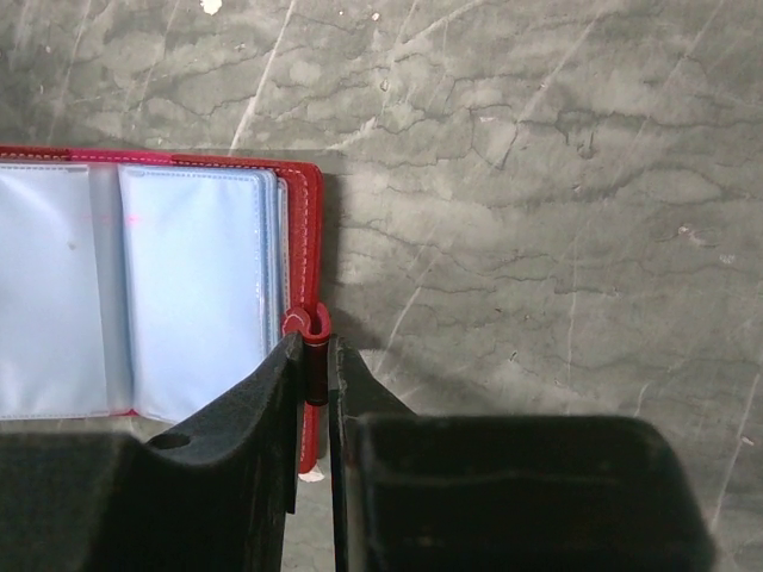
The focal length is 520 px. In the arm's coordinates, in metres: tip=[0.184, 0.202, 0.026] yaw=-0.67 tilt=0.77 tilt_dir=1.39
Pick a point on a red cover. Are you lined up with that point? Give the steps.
Red cover: at (305, 318)
Where the gripper would land if lowered vertically: (345, 330)
Offset right in the image ~ -0.007 m
Offset up in the image ~ 0.006 m
Image right, in the arm's axes = (cos(yaw), sin(yaw)) = (cos(-0.67), sin(-0.67)) = (0.784, -0.621)
Image up, in the arm's axes = (-sin(yaw), cos(yaw)) = (0.621, 0.784)
Move = offset right * image right + offset up * image up = -0.007 * (0.784, -0.621) + 0.006 * (0.621, 0.784) = (-0.002, 0.009) m
New position = tip + move = (0.184, 0.202) + (-0.002, 0.009) = (0.182, 0.211) m
Distance to move = sqrt((-0.002)**2 + 0.009**2) = 0.009 m
Lined up (within 0.02 m)? 0.009 < 0.02, so yes
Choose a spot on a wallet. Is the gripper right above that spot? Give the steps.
Wallet: at (116, 261)
Where the gripper would land if lowered vertically: (345, 330)
Offset right in the image ~ -0.076 m
Offset up in the image ~ 0.020 m
Image right, in the arm's axes = (cos(yaw), sin(yaw)) = (cos(-0.67), sin(-0.67)) = (0.784, -0.621)
Image up, in the arm's axes = (-sin(yaw), cos(yaw)) = (0.621, 0.784)
Move = offset right * image right + offset up * image up = -0.076 * (0.784, -0.621) + 0.020 * (0.621, 0.784) = (-0.047, 0.063) m
New position = tip + move = (0.184, 0.202) + (-0.047, 0.063) = (0.137, 0.265) m
Distance to move = sqrt((-0.047)**2 + 0.063**2) = 0.079 m
Lined up (within 0.02 m)? 0.079 >= 0.02, so no
